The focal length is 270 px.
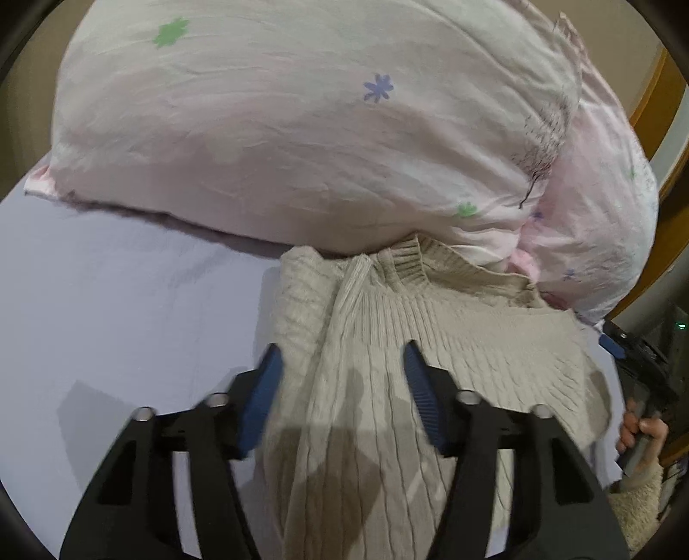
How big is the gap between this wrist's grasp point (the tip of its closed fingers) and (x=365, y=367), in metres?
0.034

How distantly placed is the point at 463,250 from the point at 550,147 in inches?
5.69

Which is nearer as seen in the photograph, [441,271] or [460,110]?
[460,110]

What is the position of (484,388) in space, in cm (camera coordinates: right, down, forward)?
(11.8, 8.9, 18.5)

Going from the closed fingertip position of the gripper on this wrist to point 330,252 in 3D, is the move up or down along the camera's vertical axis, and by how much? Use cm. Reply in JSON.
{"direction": "up", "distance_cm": 5.7}

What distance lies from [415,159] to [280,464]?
0.190 metres

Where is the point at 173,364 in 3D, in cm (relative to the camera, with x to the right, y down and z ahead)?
(-9.6, 4.7, 12.4)

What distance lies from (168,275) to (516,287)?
343mm

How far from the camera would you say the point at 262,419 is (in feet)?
0.261

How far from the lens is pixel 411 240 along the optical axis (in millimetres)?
199

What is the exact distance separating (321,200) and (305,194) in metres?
0.012

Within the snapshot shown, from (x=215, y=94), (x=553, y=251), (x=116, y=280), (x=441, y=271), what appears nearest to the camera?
(x=215, y=94)

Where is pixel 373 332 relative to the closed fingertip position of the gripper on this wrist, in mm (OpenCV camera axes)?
(22, 1, 49)

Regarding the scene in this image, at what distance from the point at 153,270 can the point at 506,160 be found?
0.283m

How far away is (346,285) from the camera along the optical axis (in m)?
0.171

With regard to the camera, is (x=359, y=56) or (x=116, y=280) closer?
(x=359, y=56)

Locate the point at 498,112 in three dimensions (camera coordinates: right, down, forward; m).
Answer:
(0.115, -0.125, 0.143)

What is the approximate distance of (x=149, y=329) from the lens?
12.7cm

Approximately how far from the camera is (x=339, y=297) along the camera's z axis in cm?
16.3

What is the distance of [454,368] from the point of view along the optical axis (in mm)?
188

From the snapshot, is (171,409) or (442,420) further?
(171,409)

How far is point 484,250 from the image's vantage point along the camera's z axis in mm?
217

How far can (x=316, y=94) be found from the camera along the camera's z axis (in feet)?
0.388

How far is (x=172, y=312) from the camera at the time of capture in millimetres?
140

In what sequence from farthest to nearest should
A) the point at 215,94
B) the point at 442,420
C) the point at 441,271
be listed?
the point at 441,271, the point at 215,94, the point at 442,420

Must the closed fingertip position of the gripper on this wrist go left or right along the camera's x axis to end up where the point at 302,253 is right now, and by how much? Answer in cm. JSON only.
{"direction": "left", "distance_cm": 2.4}

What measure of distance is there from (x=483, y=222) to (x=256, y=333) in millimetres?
197
